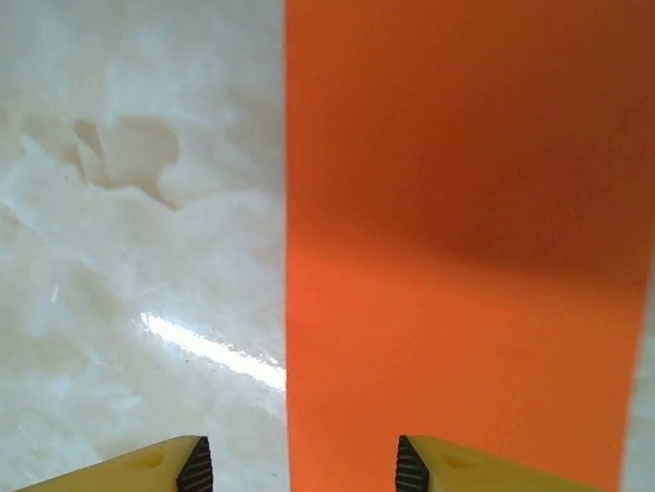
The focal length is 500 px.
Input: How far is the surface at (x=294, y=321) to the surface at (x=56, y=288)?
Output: About 9.2 cm.
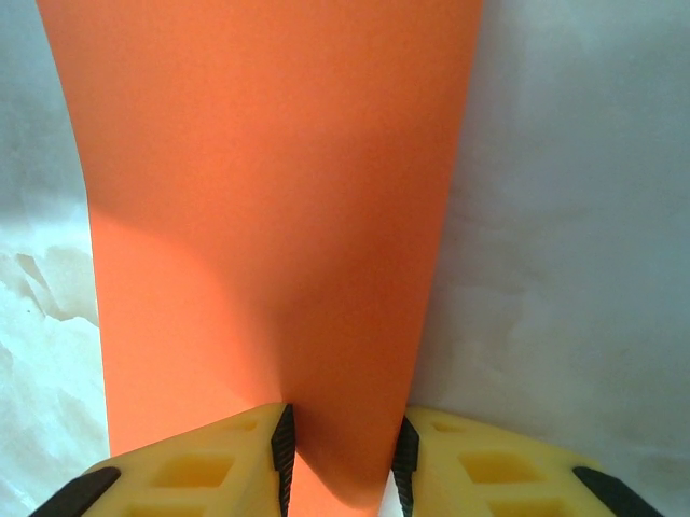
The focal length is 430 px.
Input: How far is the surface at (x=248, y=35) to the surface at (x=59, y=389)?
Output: About 13.9 cm.
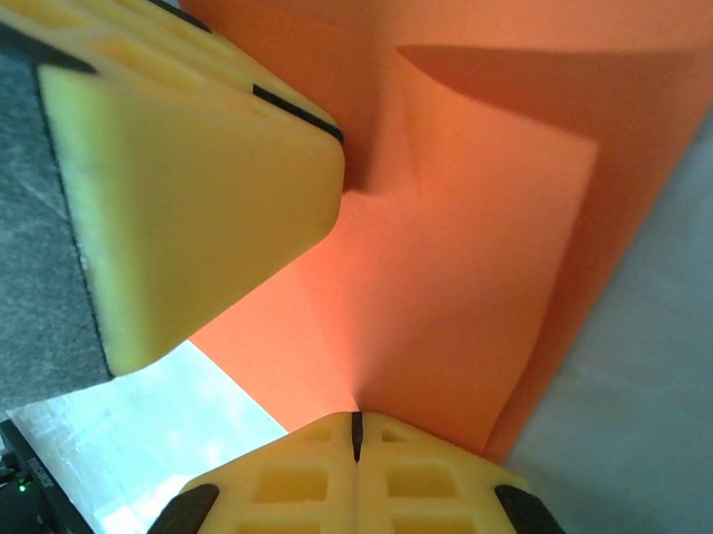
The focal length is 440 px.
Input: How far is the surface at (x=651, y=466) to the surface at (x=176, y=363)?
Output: About 13.4 cm.
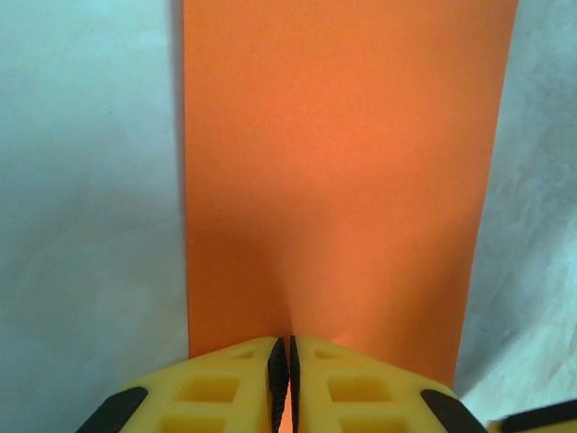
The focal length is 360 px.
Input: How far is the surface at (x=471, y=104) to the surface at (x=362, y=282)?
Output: About 6.7 cm.
